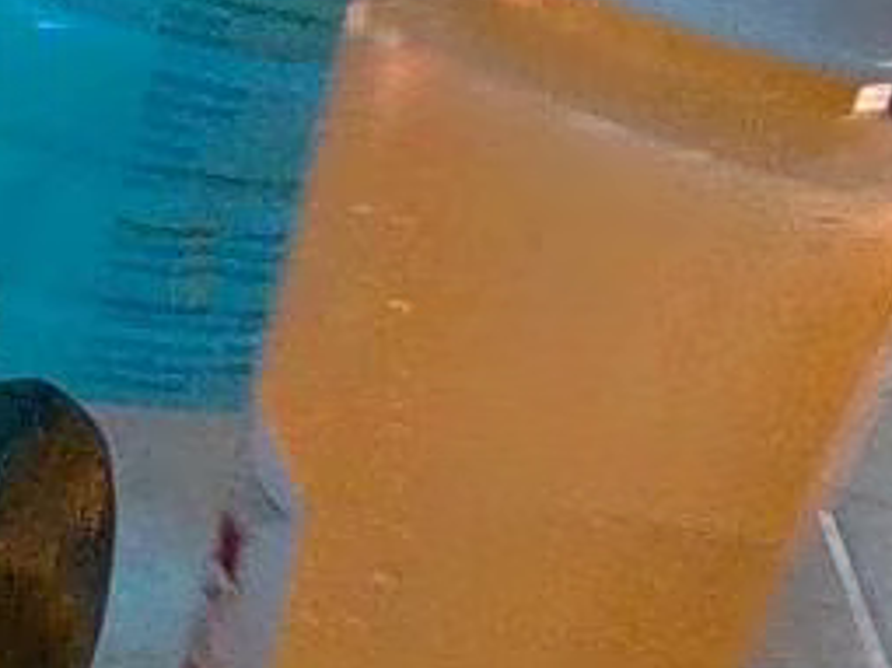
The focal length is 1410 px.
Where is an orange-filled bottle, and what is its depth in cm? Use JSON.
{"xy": [613, 260], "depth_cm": 9.6}
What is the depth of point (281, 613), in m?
0.115
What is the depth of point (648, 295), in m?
0.095
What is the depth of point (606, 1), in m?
0.097
